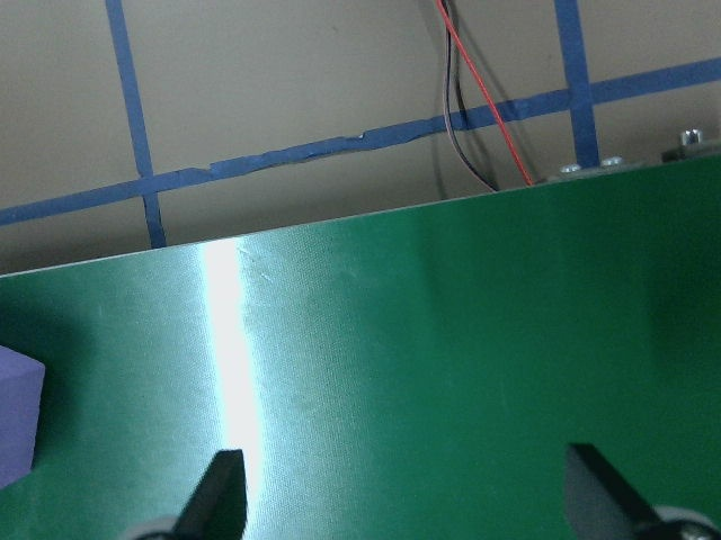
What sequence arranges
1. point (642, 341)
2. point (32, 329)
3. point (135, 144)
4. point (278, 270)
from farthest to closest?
point (135, 144) > point (32, 329) > point (278, 270) > point (642, 341)

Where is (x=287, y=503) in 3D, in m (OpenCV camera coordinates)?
(-0.034, 0.103, 0.227)

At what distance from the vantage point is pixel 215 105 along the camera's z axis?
0.950ft

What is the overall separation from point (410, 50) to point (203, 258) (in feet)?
0.480

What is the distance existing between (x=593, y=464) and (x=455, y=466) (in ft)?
0.285

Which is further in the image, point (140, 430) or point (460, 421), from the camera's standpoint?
point (140, 430)

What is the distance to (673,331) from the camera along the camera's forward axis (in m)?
0.186

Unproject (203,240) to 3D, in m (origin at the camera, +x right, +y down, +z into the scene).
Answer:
(-0.093, -0.017, 0.299)

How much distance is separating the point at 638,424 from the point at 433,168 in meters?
0.148

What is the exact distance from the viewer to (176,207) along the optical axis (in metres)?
0.301

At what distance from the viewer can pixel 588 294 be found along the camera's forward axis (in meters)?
0.190

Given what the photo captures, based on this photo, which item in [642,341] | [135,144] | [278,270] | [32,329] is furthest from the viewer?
[135,144]

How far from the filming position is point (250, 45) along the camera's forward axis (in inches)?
11.08

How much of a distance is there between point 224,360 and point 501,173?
15.9 centimetres

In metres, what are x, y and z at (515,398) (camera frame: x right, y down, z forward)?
(0.058, 0.050, 0.201)

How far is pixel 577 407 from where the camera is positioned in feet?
0.644

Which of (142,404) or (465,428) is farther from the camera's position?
(142,404)

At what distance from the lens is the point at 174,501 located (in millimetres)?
240

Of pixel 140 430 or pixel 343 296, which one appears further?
pixel 140 430

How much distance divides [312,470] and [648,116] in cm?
22.2

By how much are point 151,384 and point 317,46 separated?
0.188 meters

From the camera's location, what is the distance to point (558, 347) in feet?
0.640

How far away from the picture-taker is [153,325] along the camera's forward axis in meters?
0.233
